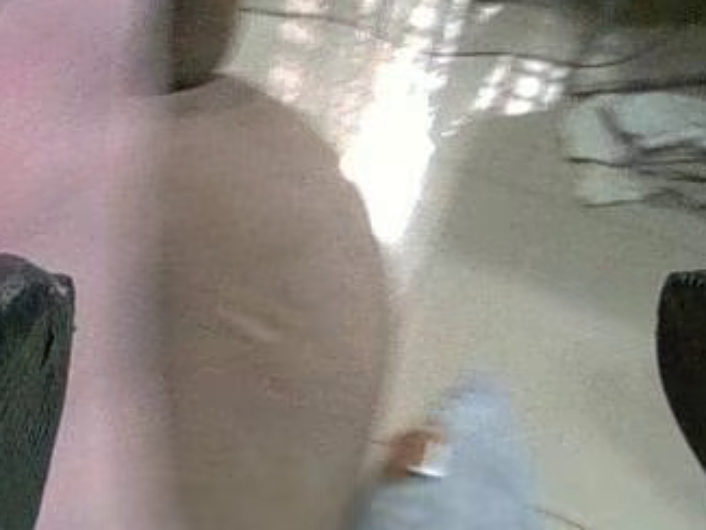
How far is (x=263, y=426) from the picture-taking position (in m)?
0.506

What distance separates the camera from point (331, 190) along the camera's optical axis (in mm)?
676

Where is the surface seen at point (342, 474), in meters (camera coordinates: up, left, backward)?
(-0.122, 0.007, -0.521)

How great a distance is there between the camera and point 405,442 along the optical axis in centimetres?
55.7

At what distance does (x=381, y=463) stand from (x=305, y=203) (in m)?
0.203

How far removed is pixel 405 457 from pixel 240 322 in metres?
0.130

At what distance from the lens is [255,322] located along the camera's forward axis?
1.797 ft

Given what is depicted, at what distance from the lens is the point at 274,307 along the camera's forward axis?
0.563 meters

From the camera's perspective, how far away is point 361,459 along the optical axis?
536 mm

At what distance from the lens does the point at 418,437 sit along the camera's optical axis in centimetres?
55.8

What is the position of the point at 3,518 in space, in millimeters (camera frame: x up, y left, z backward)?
(-24, 33, -81)

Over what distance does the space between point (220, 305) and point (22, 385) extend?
0.467 m

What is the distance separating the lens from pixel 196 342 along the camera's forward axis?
0.520 meters

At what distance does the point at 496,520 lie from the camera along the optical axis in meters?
0.538

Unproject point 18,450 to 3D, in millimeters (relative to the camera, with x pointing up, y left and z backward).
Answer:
(-18, 32, -83)
